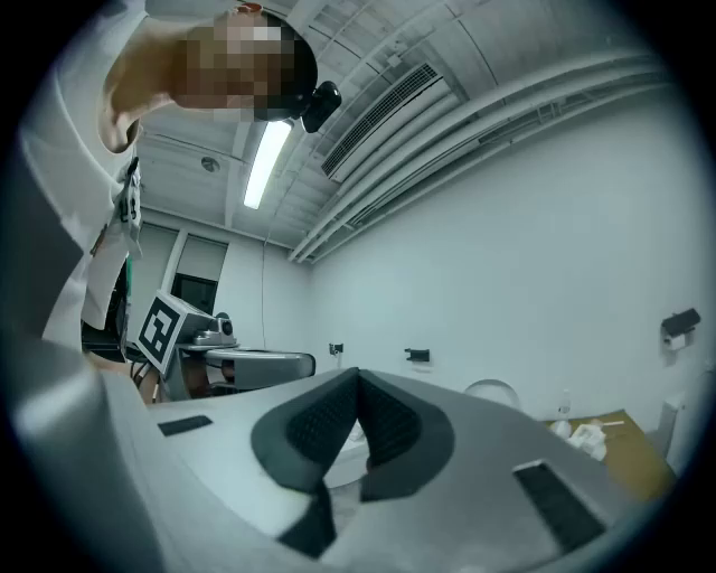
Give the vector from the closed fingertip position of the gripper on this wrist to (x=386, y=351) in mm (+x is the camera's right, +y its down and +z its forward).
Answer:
(248, 573, 1337)

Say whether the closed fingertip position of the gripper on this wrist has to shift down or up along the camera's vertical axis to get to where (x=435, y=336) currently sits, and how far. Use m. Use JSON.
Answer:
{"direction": "down", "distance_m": 0.339}

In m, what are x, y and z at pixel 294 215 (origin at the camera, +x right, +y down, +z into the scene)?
(-0.959, -0.990, 2.300)

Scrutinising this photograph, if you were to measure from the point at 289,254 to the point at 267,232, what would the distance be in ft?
1.751

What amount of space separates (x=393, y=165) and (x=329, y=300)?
183.1cm

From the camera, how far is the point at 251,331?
2.210 m

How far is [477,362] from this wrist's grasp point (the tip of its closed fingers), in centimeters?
115.9

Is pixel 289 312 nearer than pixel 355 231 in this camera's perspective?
No

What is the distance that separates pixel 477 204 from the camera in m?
1.057

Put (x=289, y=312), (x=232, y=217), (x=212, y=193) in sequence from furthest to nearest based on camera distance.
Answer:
(x=289, y=312) > (x=232, y=217) > (x=212, y=193)

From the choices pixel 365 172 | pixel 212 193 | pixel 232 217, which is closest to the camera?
pixel 365 172

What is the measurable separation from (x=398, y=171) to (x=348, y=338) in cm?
177.4

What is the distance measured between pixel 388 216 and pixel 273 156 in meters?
1.275

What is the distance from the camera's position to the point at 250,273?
7.950 feet

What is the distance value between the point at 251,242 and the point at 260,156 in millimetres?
1823

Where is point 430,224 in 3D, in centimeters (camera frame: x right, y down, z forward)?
(61.2, -50.7, 136.3)

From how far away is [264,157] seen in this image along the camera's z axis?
110.6 cm

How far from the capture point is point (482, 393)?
64.2 centimetres

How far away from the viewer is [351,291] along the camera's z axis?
2.023m

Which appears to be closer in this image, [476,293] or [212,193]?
[476,293]

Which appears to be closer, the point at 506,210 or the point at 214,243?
the point at 506,210

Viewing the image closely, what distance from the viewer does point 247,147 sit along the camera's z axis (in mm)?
1212

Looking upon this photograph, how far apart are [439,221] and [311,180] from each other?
4.795 ft

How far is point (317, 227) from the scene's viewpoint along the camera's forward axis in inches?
79.90

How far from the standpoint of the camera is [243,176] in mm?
1527

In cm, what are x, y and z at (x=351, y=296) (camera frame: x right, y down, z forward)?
(-9.5, 16.2, 200.6)

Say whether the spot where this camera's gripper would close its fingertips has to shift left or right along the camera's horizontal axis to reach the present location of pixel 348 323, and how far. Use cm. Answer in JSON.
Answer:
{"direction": "left", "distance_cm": 12.6}
